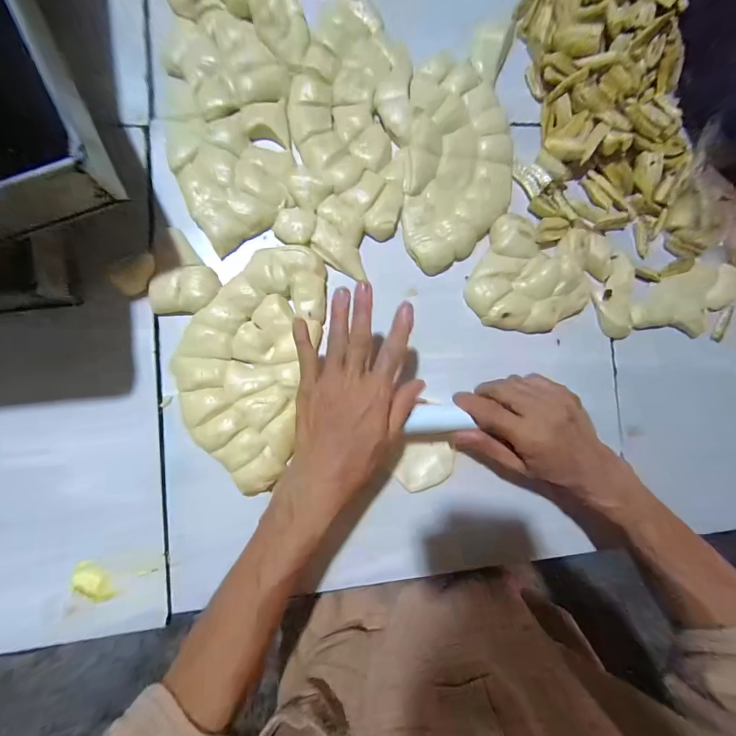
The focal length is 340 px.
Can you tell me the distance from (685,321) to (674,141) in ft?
0.695

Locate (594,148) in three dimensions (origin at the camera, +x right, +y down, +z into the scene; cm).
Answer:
(24.7, -24.0, 37.5)

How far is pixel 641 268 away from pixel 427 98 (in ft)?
1.035

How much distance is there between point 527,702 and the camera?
0.220 metres

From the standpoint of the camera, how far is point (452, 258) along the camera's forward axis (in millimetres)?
378

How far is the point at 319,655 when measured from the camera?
0.303 meters

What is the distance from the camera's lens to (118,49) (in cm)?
35.9

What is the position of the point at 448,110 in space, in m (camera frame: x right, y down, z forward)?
(0.088, -0.279, 0.372)

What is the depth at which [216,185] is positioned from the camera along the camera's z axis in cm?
34.1

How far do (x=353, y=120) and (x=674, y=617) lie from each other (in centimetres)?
54.5

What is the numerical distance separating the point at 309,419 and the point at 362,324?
0.295 ft

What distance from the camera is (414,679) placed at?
0.823ft

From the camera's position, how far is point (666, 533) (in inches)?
11.44

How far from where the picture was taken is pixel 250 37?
1.158 feet

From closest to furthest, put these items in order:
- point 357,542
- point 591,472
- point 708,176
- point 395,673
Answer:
1. point 395,673
2. point 591,472
3. point 357,542
4. point 708,176

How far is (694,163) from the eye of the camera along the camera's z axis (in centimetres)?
38.3

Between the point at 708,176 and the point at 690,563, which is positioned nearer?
the point at 690,563

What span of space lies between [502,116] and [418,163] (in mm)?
118

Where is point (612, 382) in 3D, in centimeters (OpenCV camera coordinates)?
(28.8, 1.7, 40.4)

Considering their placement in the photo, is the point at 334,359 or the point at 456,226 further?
the point at 456,226

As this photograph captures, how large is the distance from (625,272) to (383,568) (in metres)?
0.420

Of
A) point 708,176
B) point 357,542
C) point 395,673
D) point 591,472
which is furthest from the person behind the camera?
point 708,176

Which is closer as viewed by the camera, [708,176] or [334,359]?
[334,359]
